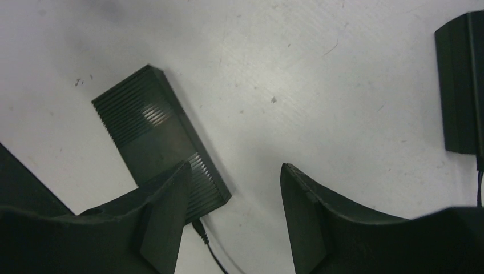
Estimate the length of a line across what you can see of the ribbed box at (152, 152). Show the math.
Real size ~ 6.9 cm
Endpoints: (127, 167), (195, 129)
Apparent size = sqrt((195 - 127)**2 + (167 - 129)**2) = 78 px
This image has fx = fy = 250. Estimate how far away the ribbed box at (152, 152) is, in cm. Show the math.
Depth = focal length * real size / apparent size = 250 * 6.9 / 78 = 22.1 cm
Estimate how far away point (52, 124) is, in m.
0.257
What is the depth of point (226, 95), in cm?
23.4
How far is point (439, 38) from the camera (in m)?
0.205
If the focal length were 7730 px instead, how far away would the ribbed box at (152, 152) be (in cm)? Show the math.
Depth = focal length * real size / apparent size = 7730 * 6.9 / 78 = 683.8 cm
